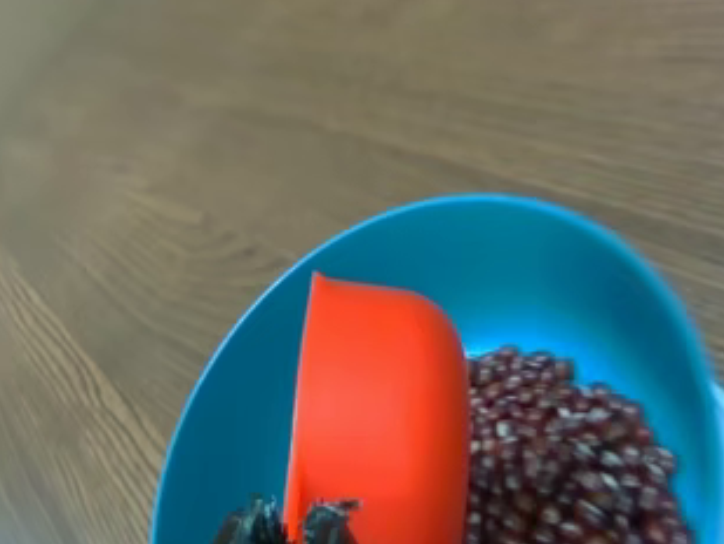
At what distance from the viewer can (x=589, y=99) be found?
1.239ft

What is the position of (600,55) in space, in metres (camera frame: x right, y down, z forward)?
(0.119, -0.109, 0.391)

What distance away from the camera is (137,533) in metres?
0.384

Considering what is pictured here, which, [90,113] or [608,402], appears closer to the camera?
[608,402]

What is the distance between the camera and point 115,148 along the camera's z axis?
650mm

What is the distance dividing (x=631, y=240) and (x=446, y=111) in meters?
0.149

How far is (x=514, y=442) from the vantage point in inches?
9.37

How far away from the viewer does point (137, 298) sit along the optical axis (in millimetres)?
503

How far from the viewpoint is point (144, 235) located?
1.783 feet

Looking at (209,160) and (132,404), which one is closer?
(132,404)

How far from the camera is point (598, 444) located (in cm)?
22.6

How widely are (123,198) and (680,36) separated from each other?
41.0 cm

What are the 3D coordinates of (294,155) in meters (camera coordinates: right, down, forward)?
(-0.045, -0.075, 0.492)

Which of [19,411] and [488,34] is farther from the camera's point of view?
[19,411]

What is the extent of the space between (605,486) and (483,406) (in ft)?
0.163

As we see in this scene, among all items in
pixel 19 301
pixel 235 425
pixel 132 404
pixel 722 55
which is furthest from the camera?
pixel 19 301

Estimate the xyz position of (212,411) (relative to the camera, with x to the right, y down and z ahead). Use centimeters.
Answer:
(-5.2, 4.8, 25.8)

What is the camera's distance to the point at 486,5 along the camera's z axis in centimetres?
46.6

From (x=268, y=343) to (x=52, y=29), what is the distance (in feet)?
2.412

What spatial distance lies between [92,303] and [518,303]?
370 mm

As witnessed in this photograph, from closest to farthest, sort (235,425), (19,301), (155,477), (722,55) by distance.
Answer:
(235,425), (722,55), (155,477), (19,301)

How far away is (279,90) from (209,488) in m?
0.359

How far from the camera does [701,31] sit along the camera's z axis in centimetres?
36.2
